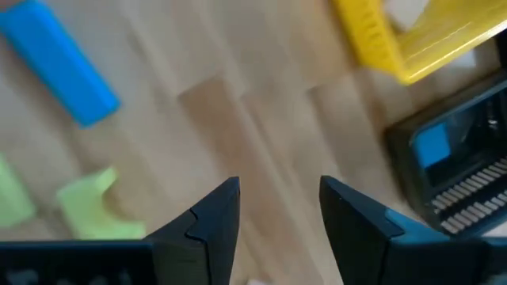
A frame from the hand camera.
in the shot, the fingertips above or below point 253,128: below
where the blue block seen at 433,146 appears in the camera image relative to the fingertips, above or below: above
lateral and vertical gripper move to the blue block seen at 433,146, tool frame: right: 16 centimetres / down: 3 centimetres
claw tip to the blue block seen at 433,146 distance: 21 centimetres
